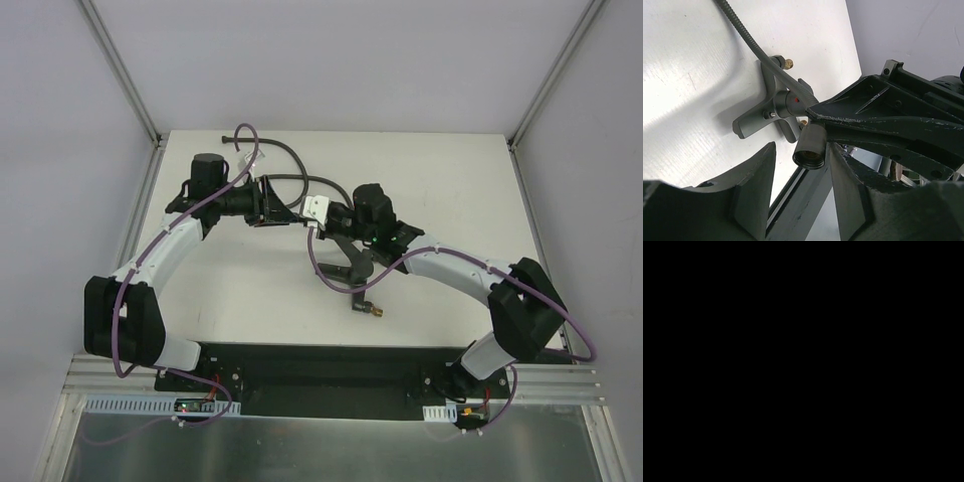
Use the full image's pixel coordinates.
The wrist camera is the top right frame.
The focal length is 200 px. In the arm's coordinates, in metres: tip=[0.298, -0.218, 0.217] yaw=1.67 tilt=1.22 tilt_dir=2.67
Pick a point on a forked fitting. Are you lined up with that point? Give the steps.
Forked fitting: at (774, 107)
Spot straight below the gripper: (681, 138)
Error right in the picture ~ 0.134 m
Error up in the picture ~ 0.050 m
Picture right, in the arm's axes = (cos(yaw), sin(yaw)) = (cos(1.67), sin(1.67)) = (-0.099, 0.995)
Picture up, in the arm's axes = (-sin(yaw), cos(yaw)) = (-0.995, -0.099)
Move = error right * picture right + error up * picture up = 0.134 * (-0.099, 0.995) + 0.050 * (-0.995, -0.099) = (-0.063, 0.128) m
New position = tip + move = (0.298, -0.218) + (-0.063, 0.128) = (0.235, -0.090) m
Length of the move = sqrt((-0.063)**2 + 0.128**2) = 0.143 m
Lined up (within 0.02 m)? 0.143 >= 0.02, so no
